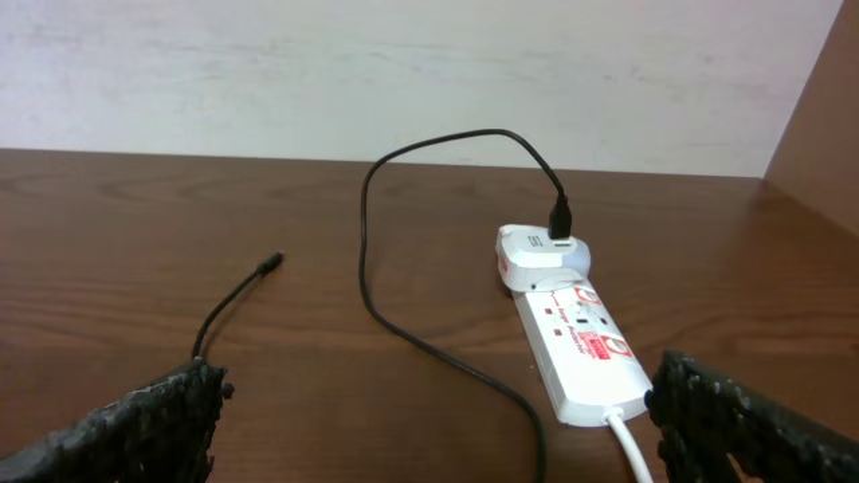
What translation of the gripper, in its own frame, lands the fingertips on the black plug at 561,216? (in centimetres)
The gripper should go 10.5 centimetres to the right, 5.4 centimetres down and 24.7 centimetres forward.
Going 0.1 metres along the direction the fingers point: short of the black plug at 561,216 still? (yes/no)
yes
